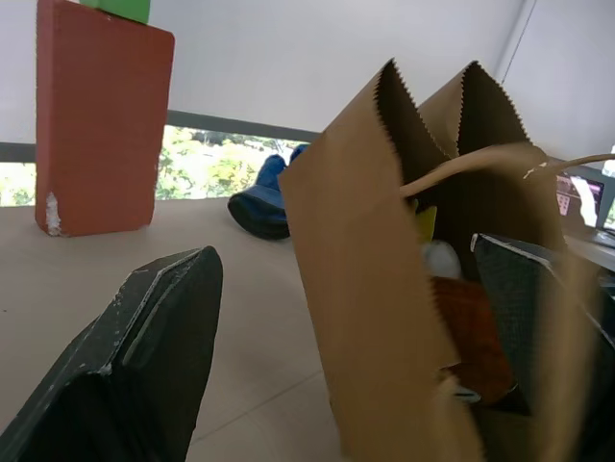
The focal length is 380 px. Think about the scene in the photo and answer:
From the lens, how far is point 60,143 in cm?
38.3

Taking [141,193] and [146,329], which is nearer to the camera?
[146,329]

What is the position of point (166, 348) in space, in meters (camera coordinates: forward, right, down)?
(0.064, -0.024, 0.020)

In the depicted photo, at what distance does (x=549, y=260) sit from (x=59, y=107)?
0.429 meters

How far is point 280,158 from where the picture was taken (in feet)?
2.465

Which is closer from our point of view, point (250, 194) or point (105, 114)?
point (105, 114)

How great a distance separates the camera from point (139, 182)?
1.591 ft

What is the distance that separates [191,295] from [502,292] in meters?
0.069

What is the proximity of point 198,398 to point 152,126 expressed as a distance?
437 mm

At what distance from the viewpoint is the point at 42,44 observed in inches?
13.77

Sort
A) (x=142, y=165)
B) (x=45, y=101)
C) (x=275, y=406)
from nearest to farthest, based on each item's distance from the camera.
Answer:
(x=275, y=406) < (x=45, y=101) < (x=142, y=165)

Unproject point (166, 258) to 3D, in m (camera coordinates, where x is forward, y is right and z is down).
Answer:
(0.088, -0.032, 0.006)

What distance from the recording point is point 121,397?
0.056m

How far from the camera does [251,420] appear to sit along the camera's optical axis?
0.268 m

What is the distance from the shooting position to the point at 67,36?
13.49 inches

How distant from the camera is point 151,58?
0.407 m

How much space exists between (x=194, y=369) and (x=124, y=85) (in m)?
0.407
